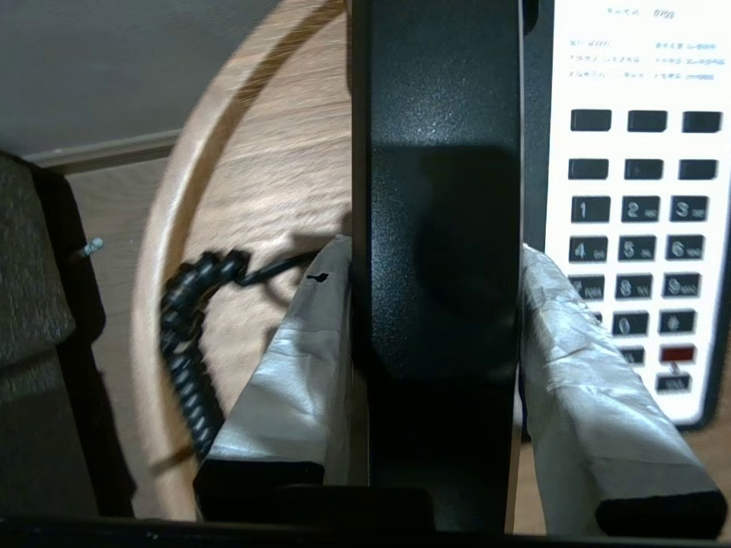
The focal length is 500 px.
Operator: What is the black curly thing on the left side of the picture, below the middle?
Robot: A coiled phone cord
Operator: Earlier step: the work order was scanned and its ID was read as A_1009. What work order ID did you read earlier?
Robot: A_1009
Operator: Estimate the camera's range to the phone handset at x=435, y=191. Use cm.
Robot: 11.4
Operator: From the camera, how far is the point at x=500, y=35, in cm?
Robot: 11.3
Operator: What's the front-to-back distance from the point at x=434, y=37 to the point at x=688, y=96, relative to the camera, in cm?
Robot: 5.7
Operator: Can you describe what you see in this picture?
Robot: My two white-wrapped gripper fingers are on either side of a black telephone handset, next to a phone keypad on a round wooden surface.
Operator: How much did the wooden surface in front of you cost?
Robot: I can't tell from the photo
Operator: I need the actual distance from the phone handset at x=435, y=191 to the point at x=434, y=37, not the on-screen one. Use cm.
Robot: 3.5
